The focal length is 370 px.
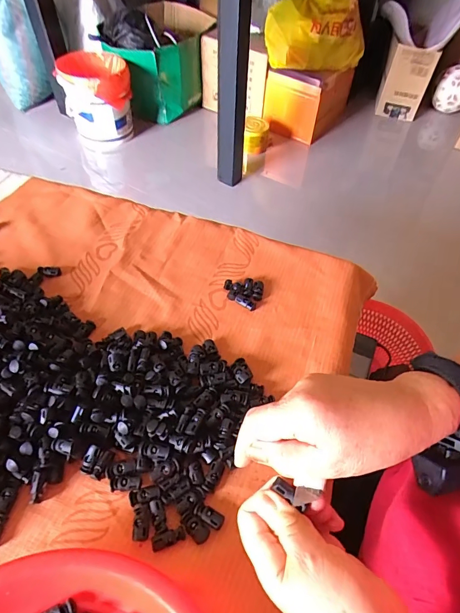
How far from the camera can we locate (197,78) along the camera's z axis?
168.8 cm

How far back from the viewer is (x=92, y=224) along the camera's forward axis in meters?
0.574

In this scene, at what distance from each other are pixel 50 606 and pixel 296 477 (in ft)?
0.664

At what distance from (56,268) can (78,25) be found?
5.418 ft

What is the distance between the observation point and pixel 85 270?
518mm

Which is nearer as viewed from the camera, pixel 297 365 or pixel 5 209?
pixel 297 365

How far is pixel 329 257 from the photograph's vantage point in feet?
1.781

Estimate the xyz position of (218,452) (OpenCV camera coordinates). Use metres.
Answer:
(-0.010, 0.140, 0.350)

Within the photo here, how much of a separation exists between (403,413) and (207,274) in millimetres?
334

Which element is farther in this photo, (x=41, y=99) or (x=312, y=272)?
(x=41, y=99)

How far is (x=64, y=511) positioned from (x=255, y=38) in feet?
5.731

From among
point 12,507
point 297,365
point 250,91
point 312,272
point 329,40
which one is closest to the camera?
point 12,507

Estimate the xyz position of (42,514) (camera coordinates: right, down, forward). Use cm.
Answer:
(-16.2, 18.2, 32.5)

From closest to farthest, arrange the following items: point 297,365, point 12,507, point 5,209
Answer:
point 12,507, point 297,365, point 5,209

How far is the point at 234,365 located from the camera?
0.409 meters

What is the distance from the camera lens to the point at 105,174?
1.698 metres

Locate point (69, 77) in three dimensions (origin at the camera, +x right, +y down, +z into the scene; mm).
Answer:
(-555, -797, 1402)

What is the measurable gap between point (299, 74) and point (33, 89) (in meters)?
1.144

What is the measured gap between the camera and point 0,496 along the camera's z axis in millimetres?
326

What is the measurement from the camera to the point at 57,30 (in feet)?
4.885

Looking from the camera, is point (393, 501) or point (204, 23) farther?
point (204, 23)

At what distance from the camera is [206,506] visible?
12.82 inches

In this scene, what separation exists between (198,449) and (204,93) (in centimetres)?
180.2
